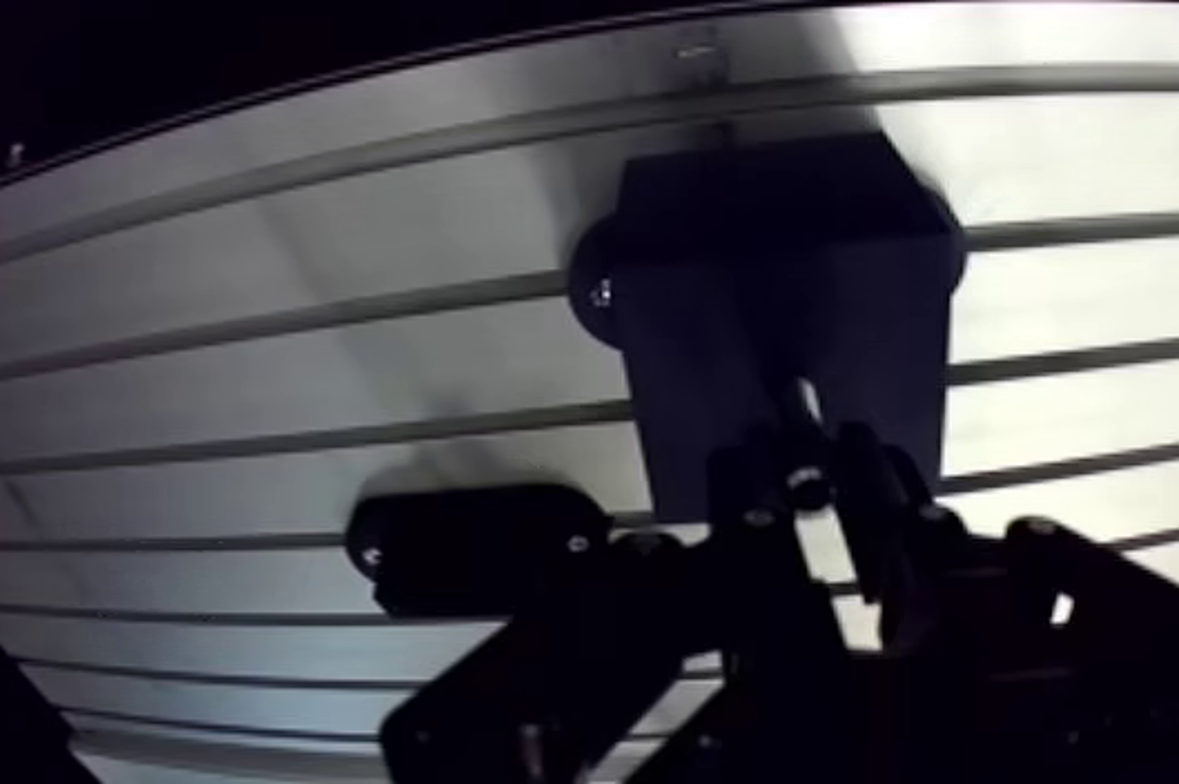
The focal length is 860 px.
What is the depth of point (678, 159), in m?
0.227
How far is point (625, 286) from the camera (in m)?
0.180
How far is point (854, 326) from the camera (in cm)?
18.4
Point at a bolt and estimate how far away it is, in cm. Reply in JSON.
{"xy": [801, 419], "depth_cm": 18.4}
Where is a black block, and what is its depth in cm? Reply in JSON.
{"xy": [718, 259], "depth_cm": 17.8}
